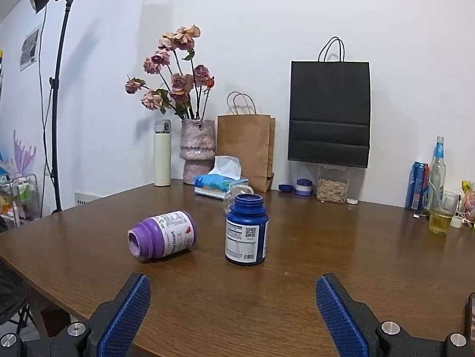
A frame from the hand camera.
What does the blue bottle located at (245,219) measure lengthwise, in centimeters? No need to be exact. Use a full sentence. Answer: In real life, the blue bottle located at (245,219) is about 10 centimeters long.
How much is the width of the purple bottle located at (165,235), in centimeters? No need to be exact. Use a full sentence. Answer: The width across the purple bottle located at (165,235) works out to 6 centimeters.
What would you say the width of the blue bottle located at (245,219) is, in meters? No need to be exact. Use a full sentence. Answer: The width of the blue bottle located at (245,219) is 0.06 meters.
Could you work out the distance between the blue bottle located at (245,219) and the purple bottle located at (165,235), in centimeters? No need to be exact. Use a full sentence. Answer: The real-world distance between the blue bottle located at (245,219) and the purple bottle located at (165,235) is approximately 12 centimeters.
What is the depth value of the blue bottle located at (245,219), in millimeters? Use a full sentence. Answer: In camera coordinates, the blue bottle located at (245,219) has a depth of 370 millimeters.
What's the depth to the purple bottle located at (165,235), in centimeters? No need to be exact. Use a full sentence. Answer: The camera sees the purple bottle located at (165,235) at a depth of 37 centimeters.
